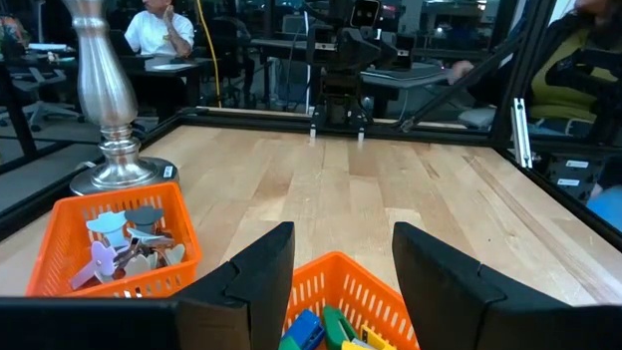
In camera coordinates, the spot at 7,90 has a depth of 241 centimeters.
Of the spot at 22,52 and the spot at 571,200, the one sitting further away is the spot at 22,52.
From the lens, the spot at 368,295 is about 25 centimeters away.
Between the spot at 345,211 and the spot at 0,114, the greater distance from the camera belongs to the spot at 0,114.
